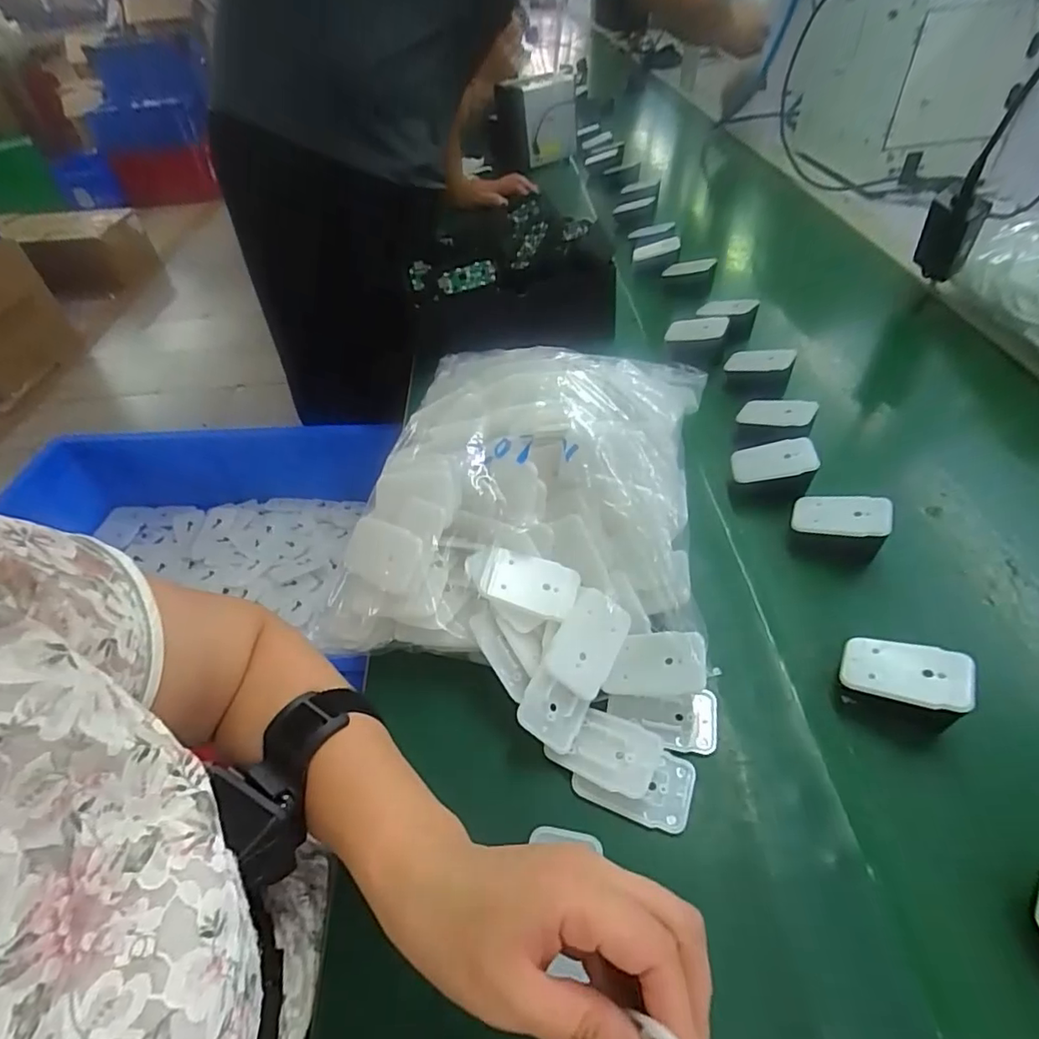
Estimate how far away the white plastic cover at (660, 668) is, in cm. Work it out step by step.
Edge pixels: (604, 682), (706, 682)
True size ≈ 6.7 cm
Apparent size = 706 − 604 = 102 px
Focal length ≈ 560 px
Depth = focal length × true size ÷ apparent size = 560 × 6.7 ÷ 102 = 36.8 cm
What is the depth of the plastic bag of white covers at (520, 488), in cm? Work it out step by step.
Edge pixels: (328, 602), (690, 602)
True size ≈ 30.1 cm
Apparent size = 690 − 328 = 362 px
Depth = focal length × true size ÷ apparent size = 560 × 30.1 ÷ 362 = 46.6 cm
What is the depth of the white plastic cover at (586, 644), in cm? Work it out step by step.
Edge pixels: (613, 601), (562, 685)
True size ≈ 6.6 cm
Apparent size = √((613 − 562)² + (685 − 601)²) = 98 px
Depth = focal length × true size ÷ apparent size = 560 × 6.6 ÷ 98 = 37.7 cm
